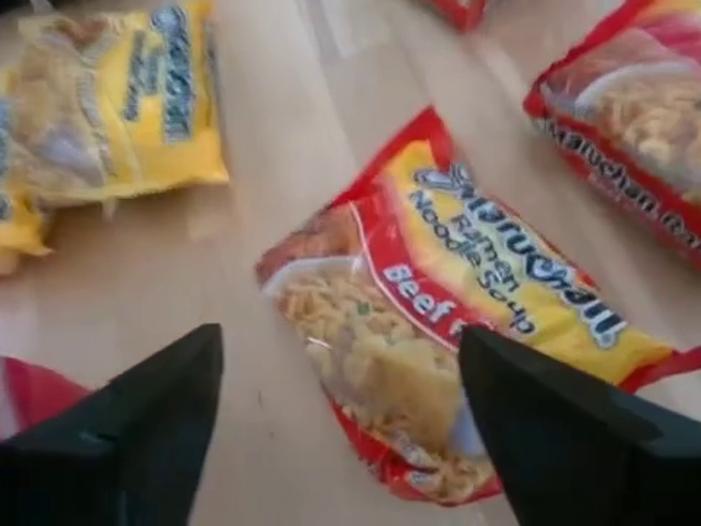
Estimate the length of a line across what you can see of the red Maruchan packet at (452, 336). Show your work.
Real size ~ 9.8 cm
Edges: (347, 432), (552, 248)
Apparent size = sqrt((552 - 347)**2 + (432 - 248)**2) = 275 px
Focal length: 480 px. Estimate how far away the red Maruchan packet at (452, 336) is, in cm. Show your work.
Distance = focal length * real size / apparent size = 480 * 9.8 / 275 = 17.1 cm
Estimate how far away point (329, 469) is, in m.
0.194
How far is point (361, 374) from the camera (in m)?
0.151
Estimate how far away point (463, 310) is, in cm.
15.3
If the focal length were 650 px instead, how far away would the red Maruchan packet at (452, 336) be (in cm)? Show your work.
Distance = focal length * real size / apparent size = 650 * 9.8 / 275 = 23.2 cm
